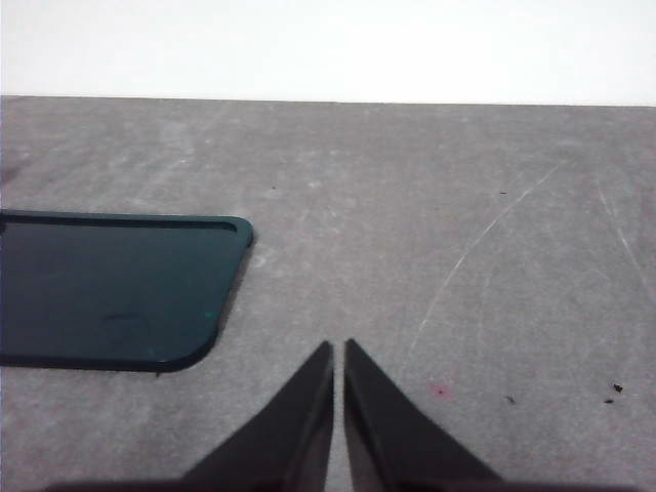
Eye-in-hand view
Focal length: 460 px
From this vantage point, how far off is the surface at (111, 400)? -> The camera is 24.8 centimeters from the surface at (111, 400).
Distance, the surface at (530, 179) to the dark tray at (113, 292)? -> Around 39.6 centimeters, point to point.
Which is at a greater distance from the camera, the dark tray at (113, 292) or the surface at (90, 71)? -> The surface at (90, 71) is the farther one.
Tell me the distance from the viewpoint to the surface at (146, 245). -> About 36.5 centimeters from the camera.
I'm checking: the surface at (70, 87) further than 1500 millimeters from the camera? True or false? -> false
